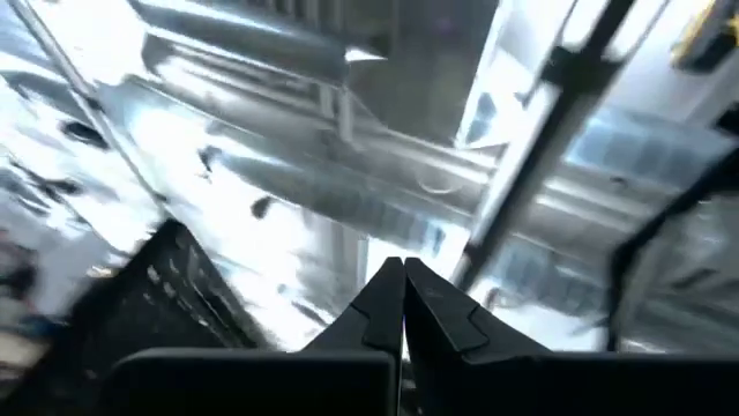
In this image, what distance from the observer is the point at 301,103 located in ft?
2.611

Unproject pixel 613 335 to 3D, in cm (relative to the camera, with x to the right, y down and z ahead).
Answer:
(54.4, 28.0, 83.4)

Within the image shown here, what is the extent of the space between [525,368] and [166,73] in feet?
3.254

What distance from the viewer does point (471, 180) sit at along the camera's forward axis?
2.645ft

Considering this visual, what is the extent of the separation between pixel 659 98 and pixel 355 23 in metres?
0.514

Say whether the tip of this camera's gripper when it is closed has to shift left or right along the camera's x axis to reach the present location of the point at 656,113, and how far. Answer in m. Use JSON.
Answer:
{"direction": "right", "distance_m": 0.458}

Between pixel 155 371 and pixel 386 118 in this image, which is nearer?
pixel 155 371

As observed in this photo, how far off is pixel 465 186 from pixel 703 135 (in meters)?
0.407

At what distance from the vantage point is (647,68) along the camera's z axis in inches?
22.32

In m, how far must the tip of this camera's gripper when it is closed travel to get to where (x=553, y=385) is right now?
0.074

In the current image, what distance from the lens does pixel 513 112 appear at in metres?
0.674

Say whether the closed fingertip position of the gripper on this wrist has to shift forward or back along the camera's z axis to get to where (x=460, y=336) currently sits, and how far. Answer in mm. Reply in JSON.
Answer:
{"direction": "back", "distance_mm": 47}

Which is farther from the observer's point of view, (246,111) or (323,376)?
(246,111)

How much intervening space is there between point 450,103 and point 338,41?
234mm

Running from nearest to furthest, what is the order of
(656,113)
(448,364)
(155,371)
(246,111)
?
(155,371) → (448,364) → (656,113) → (246,111)

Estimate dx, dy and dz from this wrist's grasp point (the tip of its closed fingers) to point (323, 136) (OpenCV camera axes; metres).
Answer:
(-0.118, -0.186, 0.732)

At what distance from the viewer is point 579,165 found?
2.379 feet

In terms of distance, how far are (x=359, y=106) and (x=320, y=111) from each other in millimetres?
92

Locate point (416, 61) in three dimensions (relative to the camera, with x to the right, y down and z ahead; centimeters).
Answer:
(7.8, -26.4, 66.2)

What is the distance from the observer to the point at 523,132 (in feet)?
2.279

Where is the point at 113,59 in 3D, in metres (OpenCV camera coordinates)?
(-0.597, -0.350, 0.855)

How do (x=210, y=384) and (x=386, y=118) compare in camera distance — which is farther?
(x=386, y=118)

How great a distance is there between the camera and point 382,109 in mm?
751

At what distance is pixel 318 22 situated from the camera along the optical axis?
66.3cm

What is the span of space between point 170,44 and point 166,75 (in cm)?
8.9

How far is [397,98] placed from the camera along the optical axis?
0.724 metres

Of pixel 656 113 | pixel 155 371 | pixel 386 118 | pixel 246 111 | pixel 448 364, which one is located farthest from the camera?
pixel 246 111
